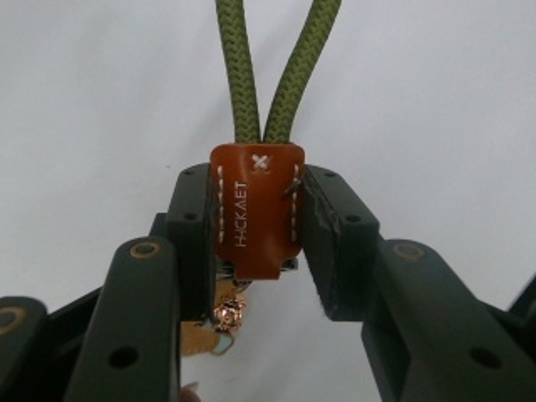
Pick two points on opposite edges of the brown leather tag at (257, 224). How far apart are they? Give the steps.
Physical size ~ 3.5 cm
Edges: (257, 144), (257, 278)
Size in the image = 278 - 144 = 134 px
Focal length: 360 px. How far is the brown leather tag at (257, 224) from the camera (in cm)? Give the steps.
Distance from the camera = focal length * physical size / size in the image = 360 * 3.5 / 134 = 9.4 cm
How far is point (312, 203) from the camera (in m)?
0.092
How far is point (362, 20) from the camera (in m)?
0.163
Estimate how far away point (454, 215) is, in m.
0.172
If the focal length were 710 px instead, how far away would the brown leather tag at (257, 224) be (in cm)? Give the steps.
Distance from the camera = focal length * physical size / size in the image = 710 * 3.5 / 134 = 18.5 cm
